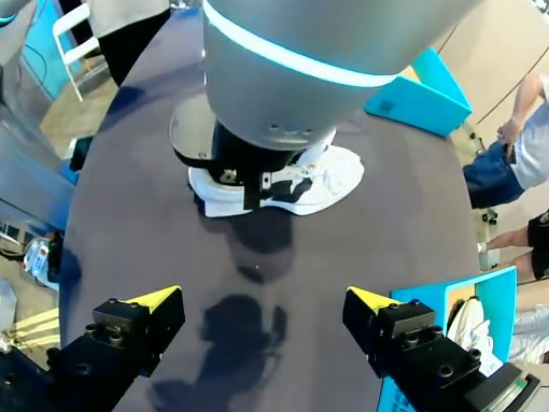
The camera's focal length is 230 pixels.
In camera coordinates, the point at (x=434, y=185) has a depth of 45.4 centimeters.
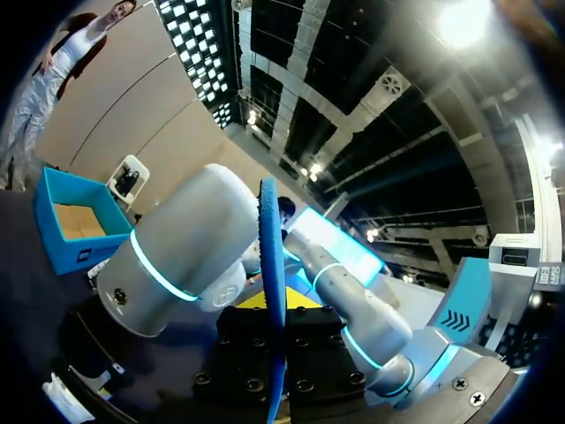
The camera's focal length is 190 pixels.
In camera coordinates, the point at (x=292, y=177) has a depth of 968.3 centimeters.
